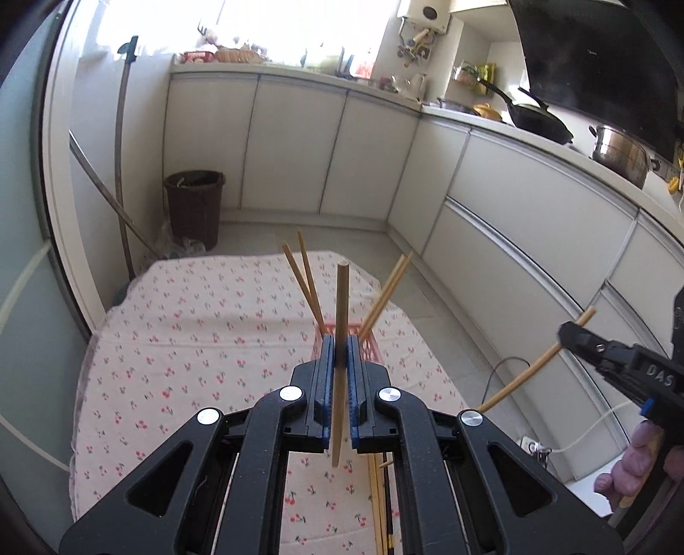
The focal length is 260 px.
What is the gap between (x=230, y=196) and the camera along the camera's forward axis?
1130mm

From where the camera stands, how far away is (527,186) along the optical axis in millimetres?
648

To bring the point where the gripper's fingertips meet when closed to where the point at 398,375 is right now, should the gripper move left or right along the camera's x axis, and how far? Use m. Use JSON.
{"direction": "right", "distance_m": 0.097}

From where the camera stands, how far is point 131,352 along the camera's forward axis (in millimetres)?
309

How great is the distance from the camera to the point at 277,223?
4.293ft

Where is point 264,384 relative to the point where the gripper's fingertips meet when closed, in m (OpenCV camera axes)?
(-0.112, 0.119, 0.221)

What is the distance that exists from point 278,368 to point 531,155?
2.995 ft

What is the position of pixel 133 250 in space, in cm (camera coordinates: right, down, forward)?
(-73.8, -10.1, 71.8)

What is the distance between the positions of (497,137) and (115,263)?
133.9 cm

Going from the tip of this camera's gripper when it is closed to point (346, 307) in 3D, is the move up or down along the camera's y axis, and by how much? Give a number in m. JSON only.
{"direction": "up", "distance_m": 0.021}

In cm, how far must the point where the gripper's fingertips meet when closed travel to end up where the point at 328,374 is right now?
3.7

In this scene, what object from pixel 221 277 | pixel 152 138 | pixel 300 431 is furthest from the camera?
pixel 152 138

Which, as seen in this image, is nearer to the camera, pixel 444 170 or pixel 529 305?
pixel 529 305

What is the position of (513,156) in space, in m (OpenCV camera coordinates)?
(0.580, -0.412, 0.682)

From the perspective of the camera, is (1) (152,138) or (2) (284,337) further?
(1) (152,138)

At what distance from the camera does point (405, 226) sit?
1.318 metres

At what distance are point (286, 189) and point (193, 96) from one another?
64.5 centimetres

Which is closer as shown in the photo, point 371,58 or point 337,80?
point 337,80

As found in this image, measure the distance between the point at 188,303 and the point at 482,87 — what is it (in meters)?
1.859

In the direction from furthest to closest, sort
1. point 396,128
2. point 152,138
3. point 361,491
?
point 396,128 > point 152,138 > point 361,491

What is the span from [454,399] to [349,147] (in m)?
1.141

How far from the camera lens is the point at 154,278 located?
45.5 cm

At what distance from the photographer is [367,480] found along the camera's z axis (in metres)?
0.263

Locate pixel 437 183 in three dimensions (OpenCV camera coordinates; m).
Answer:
(0.424, -0.423, 1.069)

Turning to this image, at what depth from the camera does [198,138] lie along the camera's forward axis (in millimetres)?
902

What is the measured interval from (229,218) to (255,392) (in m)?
1.072

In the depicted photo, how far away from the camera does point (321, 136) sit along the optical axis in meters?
1.082
